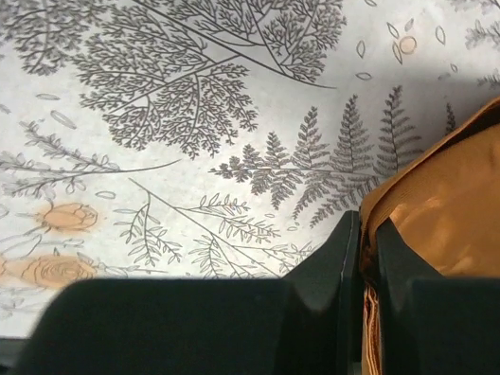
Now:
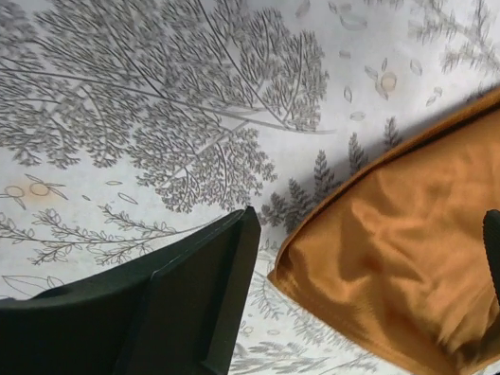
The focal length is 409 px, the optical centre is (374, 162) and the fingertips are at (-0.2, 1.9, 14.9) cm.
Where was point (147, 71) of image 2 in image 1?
out of view
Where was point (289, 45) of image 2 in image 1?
out of view
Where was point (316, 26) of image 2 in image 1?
out of view
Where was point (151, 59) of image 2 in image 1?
out of view
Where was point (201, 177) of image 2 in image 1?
[165, 111]
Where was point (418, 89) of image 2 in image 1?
[435, 60]
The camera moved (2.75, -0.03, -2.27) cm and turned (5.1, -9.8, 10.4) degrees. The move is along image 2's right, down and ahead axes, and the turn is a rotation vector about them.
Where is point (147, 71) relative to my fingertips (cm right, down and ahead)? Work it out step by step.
Match in image 1: out of view, so can't triangulate
Estimated depth ≈ 15.7 cm
Right of the camera = (x − centre x) × depth ÷ focal length = (147 − 374) × 15.7 ÷ 409 = -8.7 cm
Down from the camera = (y − centre y) × depth ÷ focal length = (71 − 162) × 15.7 ÷ 409 = -3.5 cm
Offset = (right, down, depth) − fingertips = (-8.7, -3.5, 15.7) − (-0.2, 1.9, 14.9) = (-8.5, -5.4, 0.8) cm
Between the fingers? no
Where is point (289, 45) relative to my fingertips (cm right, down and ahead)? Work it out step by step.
Match in image 1: out of view, so can't triangulate
Estimated depth ≈ 16.6 cm
Right of the camera = (x − centre x) × depth ÷ focal length = (289 − 374) × 16.6 ÷ 409 = -3.4 cm
Down from the camera = (y − centre y) × depth ÷ focal length = (45 − 162) × 16.6 ÷ 409 = -4.7 cm
Offset = (right, down, depth) − fingertips = (-3.4, -4.7, 16.6) − (-0.2, 1.9, 14.9) = (-3.2, -6.6, 1.7) cm
Between the fingers? no
